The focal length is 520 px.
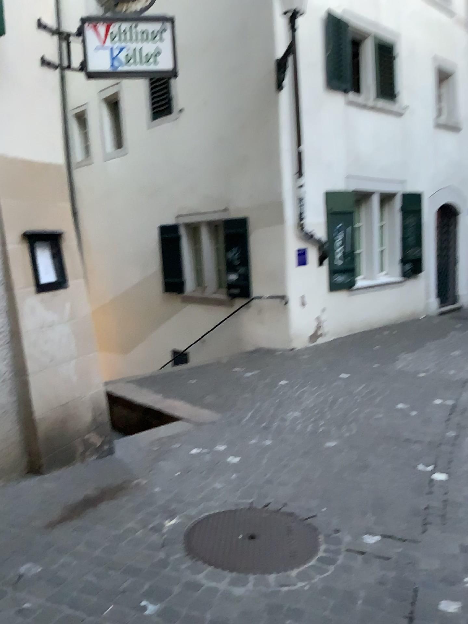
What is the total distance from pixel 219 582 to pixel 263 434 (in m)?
2.27

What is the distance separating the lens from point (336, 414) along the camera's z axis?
16.3 feet

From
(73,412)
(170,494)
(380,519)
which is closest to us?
(380,519)

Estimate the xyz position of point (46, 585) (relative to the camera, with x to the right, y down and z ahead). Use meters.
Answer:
(-0.81, 1.21, 2.24)

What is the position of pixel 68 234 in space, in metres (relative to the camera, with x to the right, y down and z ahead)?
(-1.28, -0.55, 4.03)

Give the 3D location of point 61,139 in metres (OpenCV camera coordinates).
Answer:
(-1.37, -1.32, 4.14)

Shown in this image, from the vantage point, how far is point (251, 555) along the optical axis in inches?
99.2

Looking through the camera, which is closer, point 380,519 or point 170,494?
point 380,519

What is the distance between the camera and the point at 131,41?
402cm

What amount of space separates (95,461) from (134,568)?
172cm

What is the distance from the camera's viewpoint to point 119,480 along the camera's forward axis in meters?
3.54

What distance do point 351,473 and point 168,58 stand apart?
345cm

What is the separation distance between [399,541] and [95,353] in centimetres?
291

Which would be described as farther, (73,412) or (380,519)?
(73,412)

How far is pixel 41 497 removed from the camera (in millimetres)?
3207

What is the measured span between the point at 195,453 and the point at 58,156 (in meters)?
2.59

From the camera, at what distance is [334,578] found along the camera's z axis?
234 cm

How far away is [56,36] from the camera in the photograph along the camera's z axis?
395 centimetres

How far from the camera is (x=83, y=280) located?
4.32 metres

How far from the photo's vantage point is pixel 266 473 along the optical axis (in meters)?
3.64

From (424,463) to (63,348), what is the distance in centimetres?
279

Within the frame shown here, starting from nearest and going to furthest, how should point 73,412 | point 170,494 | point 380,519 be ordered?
point 380,519, point 170,494, point 73,412
